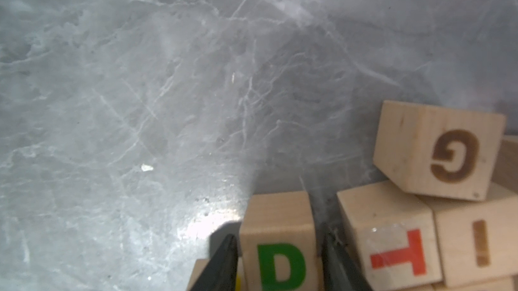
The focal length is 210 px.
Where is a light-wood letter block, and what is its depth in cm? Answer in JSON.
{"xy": [436, 150], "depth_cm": 7.5}
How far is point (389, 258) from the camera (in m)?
0.080
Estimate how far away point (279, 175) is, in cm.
10.8
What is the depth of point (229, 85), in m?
0.102
